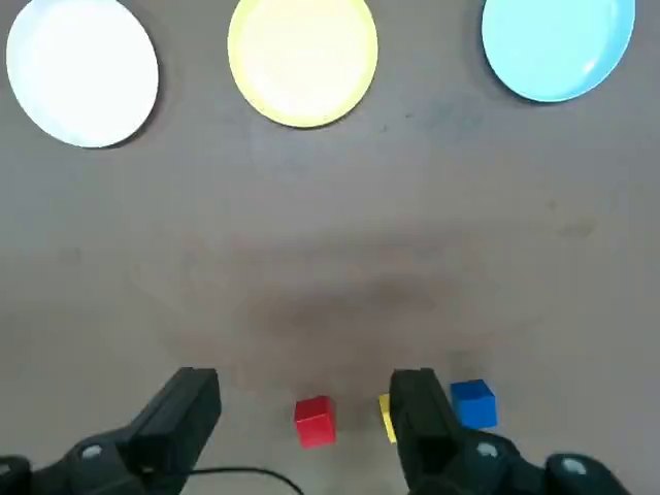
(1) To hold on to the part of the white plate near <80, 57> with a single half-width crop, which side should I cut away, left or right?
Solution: right
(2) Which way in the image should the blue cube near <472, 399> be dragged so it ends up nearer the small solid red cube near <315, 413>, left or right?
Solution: left
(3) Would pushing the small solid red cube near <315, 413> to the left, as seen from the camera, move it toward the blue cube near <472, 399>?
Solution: no
